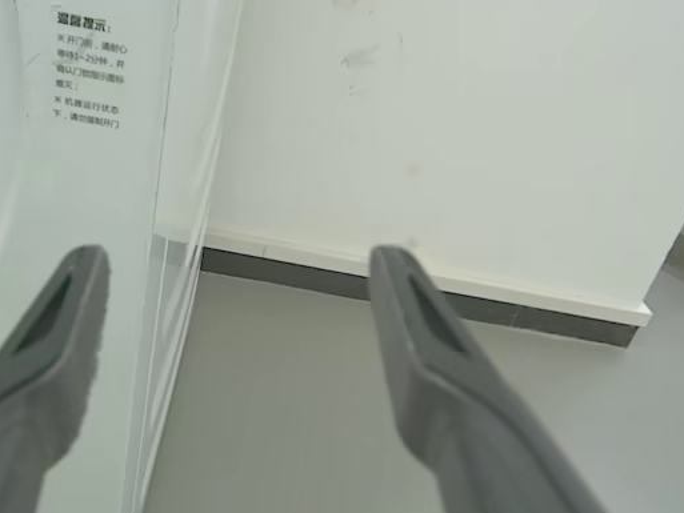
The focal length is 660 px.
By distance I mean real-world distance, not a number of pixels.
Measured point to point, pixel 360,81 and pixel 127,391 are 64cm apart.
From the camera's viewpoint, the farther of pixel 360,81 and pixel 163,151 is pixel 360,81.
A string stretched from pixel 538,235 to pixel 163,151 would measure 81cm.
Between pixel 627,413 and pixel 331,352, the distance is 42cm.
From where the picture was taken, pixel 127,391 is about 36cm away.
